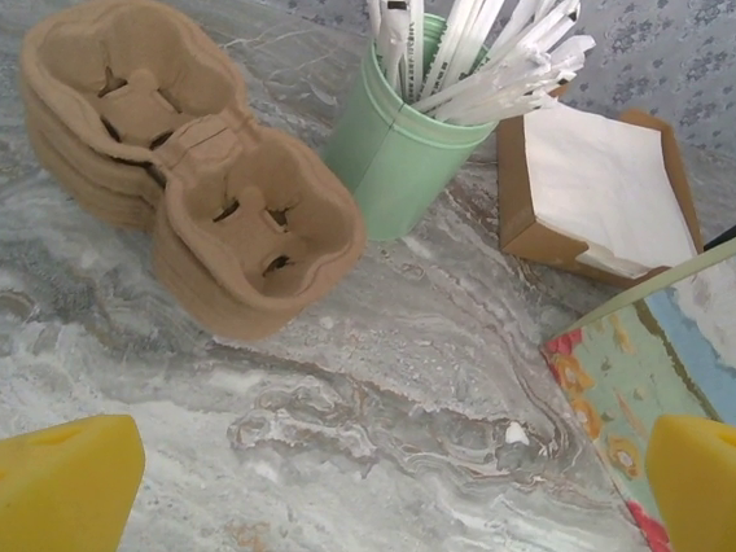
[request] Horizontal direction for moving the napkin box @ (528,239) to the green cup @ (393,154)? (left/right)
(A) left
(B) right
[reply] (A) left
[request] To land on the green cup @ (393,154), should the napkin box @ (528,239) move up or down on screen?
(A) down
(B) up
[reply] (B) up
